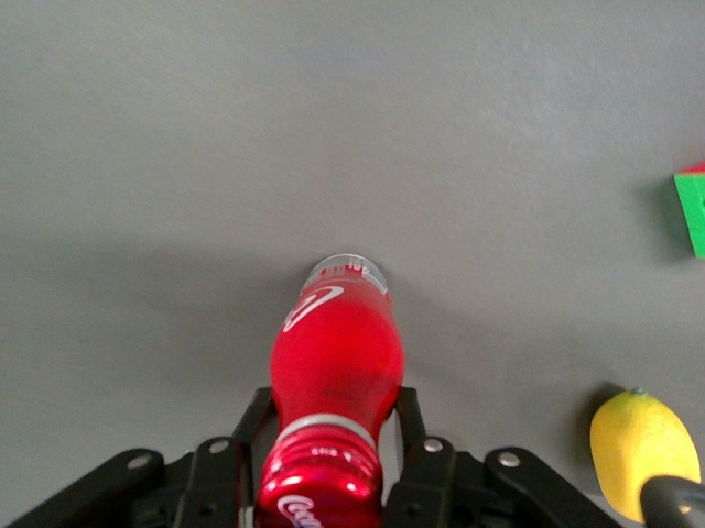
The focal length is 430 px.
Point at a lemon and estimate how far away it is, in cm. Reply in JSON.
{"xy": [640, 440], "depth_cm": 25.1}
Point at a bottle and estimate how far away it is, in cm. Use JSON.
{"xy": [336, 367], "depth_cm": 13.7}
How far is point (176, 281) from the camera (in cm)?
27.8
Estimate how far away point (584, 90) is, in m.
0.252
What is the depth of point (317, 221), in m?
0.269
